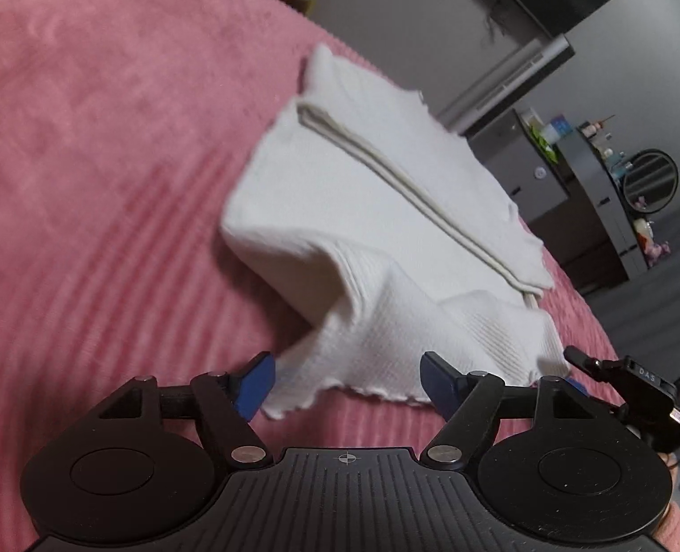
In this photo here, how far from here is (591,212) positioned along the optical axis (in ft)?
5.28

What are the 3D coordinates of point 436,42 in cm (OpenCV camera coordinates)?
(48.3, -119.2, 134.0)

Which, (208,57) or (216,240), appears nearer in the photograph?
(216,240)

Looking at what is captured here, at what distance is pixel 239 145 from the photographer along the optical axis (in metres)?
0.23

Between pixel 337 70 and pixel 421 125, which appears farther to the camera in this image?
pixel 421 125

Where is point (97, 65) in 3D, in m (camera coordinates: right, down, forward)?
(-0.201, -0.174, 0.178)

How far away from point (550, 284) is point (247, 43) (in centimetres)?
52.7

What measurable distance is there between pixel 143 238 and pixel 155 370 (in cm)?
7.3

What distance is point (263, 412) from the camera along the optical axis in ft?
0.52

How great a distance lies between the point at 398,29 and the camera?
1345 millimetres

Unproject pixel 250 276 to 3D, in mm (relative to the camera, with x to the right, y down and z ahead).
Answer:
(-52, 0, 191)

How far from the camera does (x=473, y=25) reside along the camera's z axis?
1209mm

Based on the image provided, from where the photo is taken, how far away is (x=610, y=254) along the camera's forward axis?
162.3 cm

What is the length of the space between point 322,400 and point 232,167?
166mm

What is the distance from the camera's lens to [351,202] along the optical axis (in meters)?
0.27

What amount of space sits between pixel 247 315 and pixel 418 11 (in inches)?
69.63

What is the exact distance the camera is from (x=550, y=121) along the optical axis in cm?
133.1

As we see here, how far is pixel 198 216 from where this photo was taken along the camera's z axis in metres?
0.19

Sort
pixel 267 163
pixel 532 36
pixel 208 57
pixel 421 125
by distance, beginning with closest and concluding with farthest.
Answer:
pixel 267 163 < pixel 208 57 < pixel 421 125 < pixel 532 36

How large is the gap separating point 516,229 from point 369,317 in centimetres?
42.0

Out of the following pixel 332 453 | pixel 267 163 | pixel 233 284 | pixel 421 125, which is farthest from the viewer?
pixel 421 125

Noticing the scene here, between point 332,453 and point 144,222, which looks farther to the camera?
point 144,222

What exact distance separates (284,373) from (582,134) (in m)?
1.78
